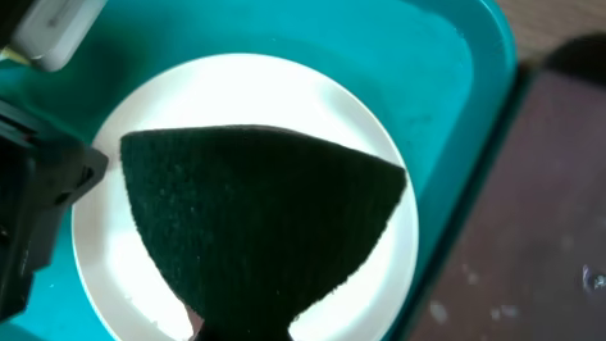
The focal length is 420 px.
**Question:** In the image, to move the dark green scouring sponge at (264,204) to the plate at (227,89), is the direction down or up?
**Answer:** up

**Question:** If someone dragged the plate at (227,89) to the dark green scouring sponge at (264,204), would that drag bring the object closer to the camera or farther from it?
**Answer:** closer

